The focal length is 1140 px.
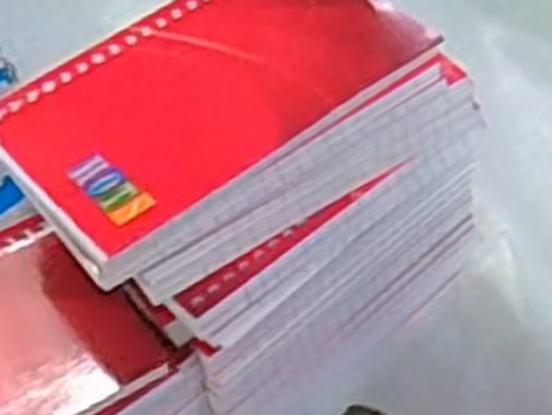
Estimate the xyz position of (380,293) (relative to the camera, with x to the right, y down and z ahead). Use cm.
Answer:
(4.0, 3.3, 43.6)

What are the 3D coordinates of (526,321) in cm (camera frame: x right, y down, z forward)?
(10.4, 4.8, 46.7)

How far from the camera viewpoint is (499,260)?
1.602 feet

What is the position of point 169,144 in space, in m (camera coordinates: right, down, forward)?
(-0.032, -0.019, 0.353)

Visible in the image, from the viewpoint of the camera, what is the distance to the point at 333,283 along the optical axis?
1.340 ft

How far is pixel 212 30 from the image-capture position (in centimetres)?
38.3

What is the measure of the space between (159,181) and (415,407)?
0.549 ft

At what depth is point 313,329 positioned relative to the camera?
16.41 inches

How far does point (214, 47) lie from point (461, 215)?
0.130m

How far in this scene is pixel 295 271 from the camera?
0.387m

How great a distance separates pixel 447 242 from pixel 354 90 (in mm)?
120

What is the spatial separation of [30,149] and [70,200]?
0.026m

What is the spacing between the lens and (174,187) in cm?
34.4

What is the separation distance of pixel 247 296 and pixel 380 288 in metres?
0.077

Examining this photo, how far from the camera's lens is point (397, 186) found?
399 millimetres

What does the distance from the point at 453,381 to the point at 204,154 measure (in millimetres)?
169

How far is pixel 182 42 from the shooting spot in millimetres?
380

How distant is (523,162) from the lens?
20.40 inches
